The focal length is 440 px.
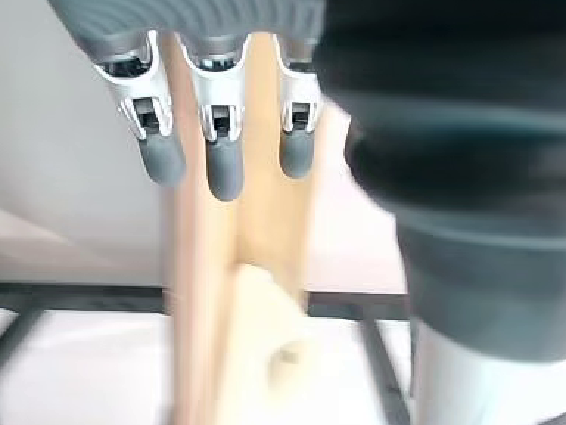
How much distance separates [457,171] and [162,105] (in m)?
0.099

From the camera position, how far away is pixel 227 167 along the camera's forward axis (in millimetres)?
152

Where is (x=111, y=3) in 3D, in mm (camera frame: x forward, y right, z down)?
(75, -28, -34)

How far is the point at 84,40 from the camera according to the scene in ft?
0.288

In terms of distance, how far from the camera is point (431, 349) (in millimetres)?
65

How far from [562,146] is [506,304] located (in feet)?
0.062

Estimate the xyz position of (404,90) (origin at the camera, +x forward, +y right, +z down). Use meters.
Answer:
(0.055, 0.014, -0.014)

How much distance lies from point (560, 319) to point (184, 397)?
180mm

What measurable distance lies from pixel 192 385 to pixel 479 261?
0.566ft

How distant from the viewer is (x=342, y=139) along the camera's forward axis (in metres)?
0.425

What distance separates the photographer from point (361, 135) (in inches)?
2.54

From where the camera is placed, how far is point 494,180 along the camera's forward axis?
0.052 metres

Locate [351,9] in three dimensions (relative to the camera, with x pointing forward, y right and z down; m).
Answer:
(0.058, 0.008, -0.025)

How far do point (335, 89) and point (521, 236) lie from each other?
0.099 ft

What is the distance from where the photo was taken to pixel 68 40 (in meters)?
0.314

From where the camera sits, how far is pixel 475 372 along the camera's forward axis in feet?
0.201

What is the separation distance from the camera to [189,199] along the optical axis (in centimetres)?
16.4
